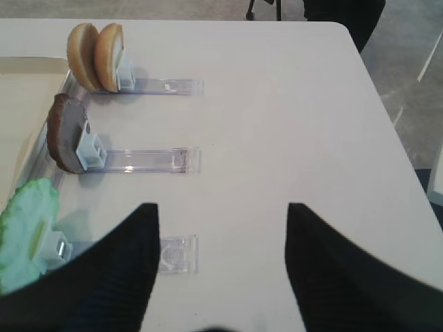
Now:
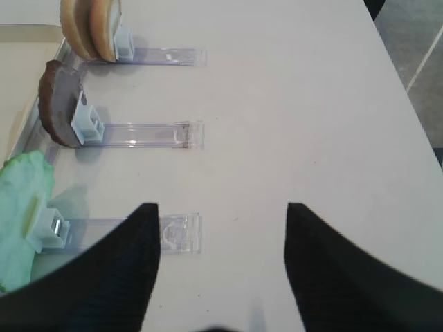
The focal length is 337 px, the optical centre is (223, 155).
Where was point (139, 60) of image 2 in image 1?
[139, 90]
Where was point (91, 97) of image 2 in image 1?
[94, 125]
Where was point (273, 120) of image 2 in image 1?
[266, 146]
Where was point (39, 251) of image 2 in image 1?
[43, 272]
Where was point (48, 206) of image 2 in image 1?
[52, 229]
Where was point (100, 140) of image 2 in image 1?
[102, 166]
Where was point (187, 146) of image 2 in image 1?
[184, 171]
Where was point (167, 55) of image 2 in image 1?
[166, 85]
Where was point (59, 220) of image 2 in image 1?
[63, 243]
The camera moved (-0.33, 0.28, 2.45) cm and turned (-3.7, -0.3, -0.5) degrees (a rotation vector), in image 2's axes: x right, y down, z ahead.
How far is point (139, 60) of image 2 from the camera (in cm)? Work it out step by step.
In image 1: (139, 90)
Lens distortion: small
With the camera's turn undone = (139, 90) rotated by (3.7, 0.3, 0.5) degrees = (140, 66)
Disparity in y = 66 − 60 = 6 px, too small to triangulate
Estimated depth ≈ 48.9 cm
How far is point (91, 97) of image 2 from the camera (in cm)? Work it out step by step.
In image 1: (94, 125)
Lens distortion: small
With the camera's turn undone = (94, 125) rotated by (3.7, 0.3, 0.5) degrees = (95, 102)
Disparity in y = 102 − 97 = 5 px, too small to triangulate
Estimated depth ≈ 44.5 cm
